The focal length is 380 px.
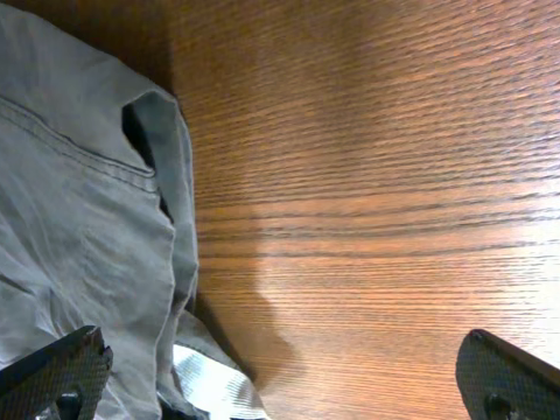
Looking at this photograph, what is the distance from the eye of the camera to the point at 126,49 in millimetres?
155

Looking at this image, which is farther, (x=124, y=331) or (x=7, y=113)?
(x=124, y=331)

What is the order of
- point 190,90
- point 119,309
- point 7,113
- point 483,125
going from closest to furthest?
point 483,125, point 190,90, point 7,113, point 119,309

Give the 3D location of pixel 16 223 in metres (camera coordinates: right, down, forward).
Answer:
(-0.160, 0.008, 0.230)

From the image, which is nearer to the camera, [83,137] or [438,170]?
[438,170]

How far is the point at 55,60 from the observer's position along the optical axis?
16.1 centimetres

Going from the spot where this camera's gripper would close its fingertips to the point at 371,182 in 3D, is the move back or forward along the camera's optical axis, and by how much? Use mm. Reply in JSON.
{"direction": "forward", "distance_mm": 50}

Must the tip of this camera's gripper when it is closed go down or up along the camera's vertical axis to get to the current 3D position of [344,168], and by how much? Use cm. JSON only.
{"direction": "up", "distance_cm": 5.1}

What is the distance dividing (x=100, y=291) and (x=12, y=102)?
0.109 metres

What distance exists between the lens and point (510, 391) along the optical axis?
74mm

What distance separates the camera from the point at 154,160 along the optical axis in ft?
0.563

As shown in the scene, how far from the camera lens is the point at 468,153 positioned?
127 millimetres

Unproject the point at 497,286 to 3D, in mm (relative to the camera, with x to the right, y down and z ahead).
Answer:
(85, 30, 147)

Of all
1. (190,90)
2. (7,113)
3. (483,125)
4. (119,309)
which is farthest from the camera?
(119,309)

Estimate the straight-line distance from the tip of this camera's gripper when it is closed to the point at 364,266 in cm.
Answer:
7.9

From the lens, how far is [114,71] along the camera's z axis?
0.153 metres

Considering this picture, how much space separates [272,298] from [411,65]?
12.5cm

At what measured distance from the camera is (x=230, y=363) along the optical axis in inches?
8.65

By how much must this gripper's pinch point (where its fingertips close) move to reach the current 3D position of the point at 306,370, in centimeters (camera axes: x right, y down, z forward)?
(1.4, 5.5, 11.7)

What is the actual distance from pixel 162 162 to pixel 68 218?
0.078m

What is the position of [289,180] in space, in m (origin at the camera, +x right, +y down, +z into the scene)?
(0.004, -0.012, 0.157)

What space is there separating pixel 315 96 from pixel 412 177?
46 millimetres

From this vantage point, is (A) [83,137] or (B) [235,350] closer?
(A) [83,137]

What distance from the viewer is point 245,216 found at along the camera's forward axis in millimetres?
174

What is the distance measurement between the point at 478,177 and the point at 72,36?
169 mm

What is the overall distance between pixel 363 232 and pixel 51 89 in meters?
0.151

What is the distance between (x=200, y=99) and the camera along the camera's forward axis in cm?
15.4
